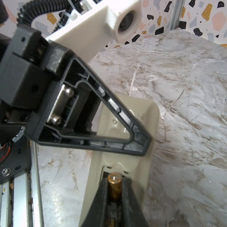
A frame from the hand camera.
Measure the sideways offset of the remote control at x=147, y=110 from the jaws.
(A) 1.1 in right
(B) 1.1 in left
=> (A) 1.1 in right
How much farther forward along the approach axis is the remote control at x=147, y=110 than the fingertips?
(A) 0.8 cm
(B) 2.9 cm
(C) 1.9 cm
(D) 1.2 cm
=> (B) 2.9 cm
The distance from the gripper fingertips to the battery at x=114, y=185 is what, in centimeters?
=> 1.2 cm
